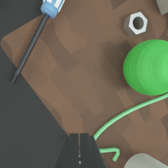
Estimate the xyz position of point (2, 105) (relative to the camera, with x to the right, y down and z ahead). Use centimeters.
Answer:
(-9.5, 2.5, 16.9)

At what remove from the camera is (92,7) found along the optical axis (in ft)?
0.621

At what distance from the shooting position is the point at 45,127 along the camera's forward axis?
185mm

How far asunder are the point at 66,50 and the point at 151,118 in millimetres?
164

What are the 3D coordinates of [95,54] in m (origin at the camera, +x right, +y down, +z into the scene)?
(0.015, -0.039, 0.196)

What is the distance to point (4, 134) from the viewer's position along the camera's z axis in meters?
0.172

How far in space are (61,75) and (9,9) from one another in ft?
0.308

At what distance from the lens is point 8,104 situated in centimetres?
17.1

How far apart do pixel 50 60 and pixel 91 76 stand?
57mm

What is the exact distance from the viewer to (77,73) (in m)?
0.191

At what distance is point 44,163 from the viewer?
18.9 centimetres

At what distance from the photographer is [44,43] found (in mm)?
176

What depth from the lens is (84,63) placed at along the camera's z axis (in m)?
0.193

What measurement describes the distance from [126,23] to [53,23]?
0.312ft
